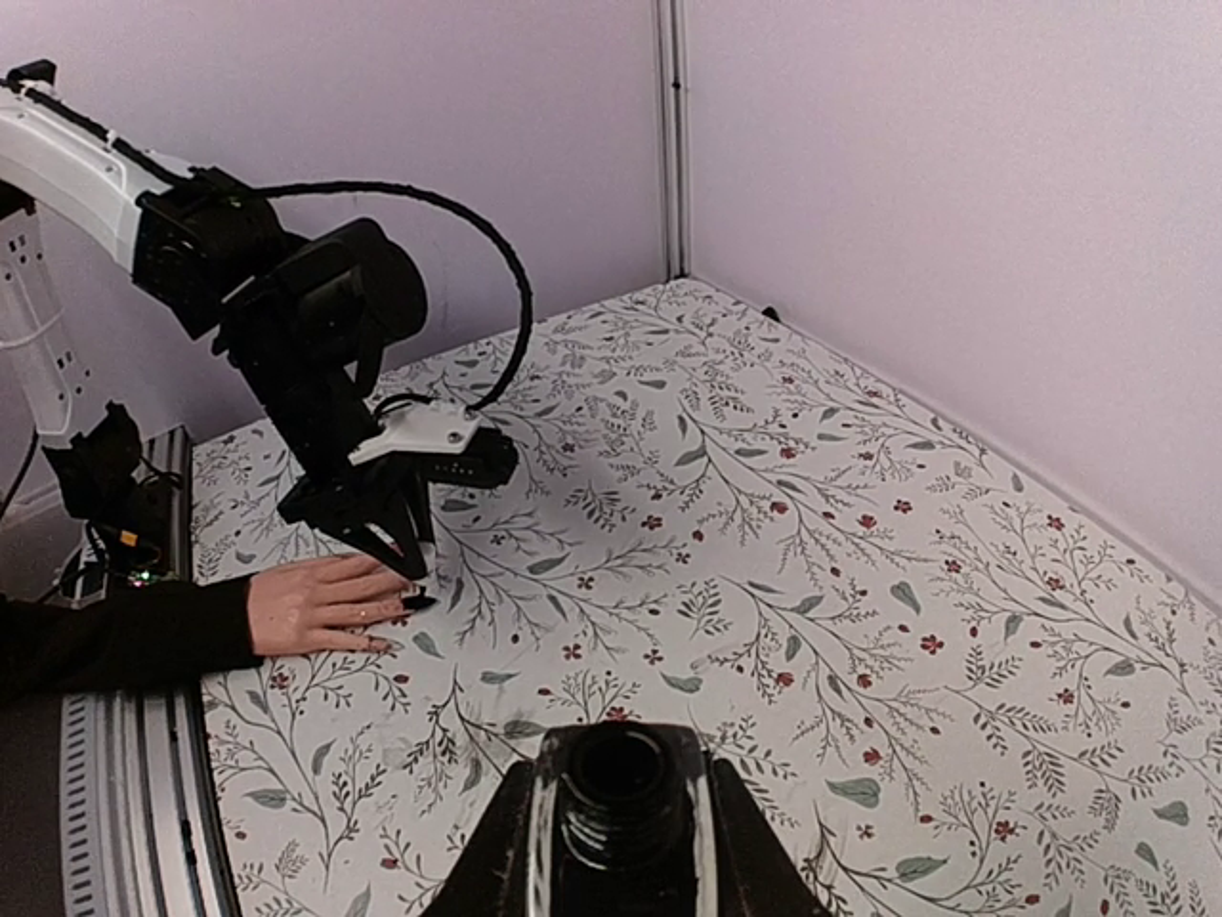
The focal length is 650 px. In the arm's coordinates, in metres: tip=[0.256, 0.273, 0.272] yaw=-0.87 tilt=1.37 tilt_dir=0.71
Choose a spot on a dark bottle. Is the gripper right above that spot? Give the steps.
Dark bottle: pixel (625, 822)
Going straight down, the gripper lands at: (622, 788)
Error right in the picture ≈ 0.001 m
Error up in the picture ≈ -0.013 m
Picture right, in the arm's axes = (cos(yaw), sin(yaw)) = (cos(-0.87), sin(-0.87)) = (0.645, -0.764)
Picture up, in the arm's axes = (-sin(yaw), cos(yaw)) = (0.764, 0.645)
Move = error right × picture right + error up × picture up = 0.001 × (0.645, -0.764) + (-0.013) × (0.764, 0.645) = (-0.009, -0.009) m
Goal = tip + move = (0.256, 0.273) + (-0.009, -0.009) = (0.247, 0.264) m
Length of the move = √((-0.009)² + (-0.009)²) = 0.013 m
Lined up (within 0.02 m)? 0.013 < 0.02, so yes
